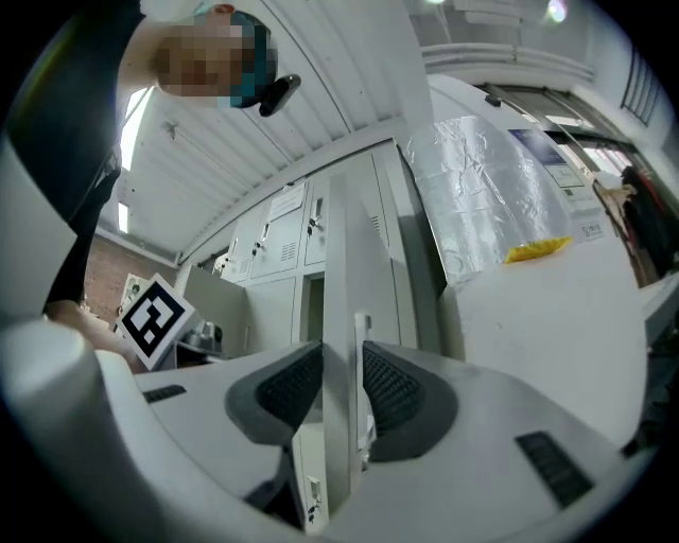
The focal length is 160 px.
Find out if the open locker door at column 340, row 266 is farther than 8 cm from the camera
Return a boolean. true
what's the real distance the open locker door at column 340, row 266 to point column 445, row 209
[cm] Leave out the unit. 39.7
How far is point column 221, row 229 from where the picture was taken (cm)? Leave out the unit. 230.4
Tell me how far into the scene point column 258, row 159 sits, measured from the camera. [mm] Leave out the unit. 1534
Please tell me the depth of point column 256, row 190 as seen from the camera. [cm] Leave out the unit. 188.8
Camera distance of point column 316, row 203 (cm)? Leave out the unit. 57.3
